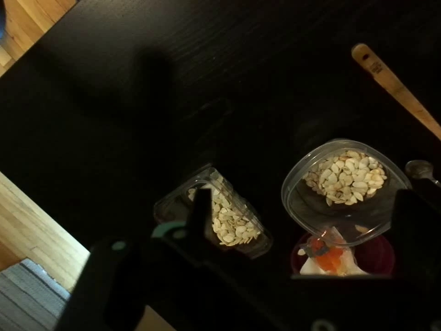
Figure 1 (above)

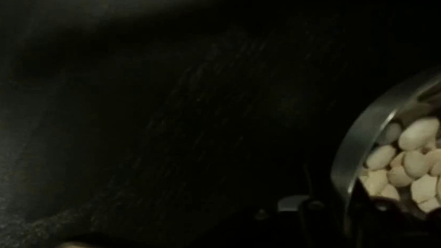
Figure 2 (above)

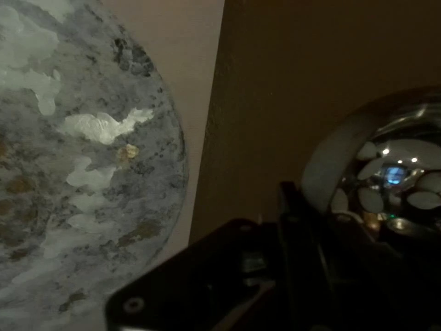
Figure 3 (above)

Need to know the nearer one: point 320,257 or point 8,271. Point 320,257.
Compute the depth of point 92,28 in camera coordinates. 35.7 cm.
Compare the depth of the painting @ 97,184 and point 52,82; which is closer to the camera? Point 52,82.
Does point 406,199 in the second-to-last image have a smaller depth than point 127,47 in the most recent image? Yes.
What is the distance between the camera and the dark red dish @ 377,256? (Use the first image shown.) 60.5 cm.
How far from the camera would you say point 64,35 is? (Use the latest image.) 35.2 cm.
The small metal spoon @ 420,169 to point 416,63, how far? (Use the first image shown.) 16.9 cm.
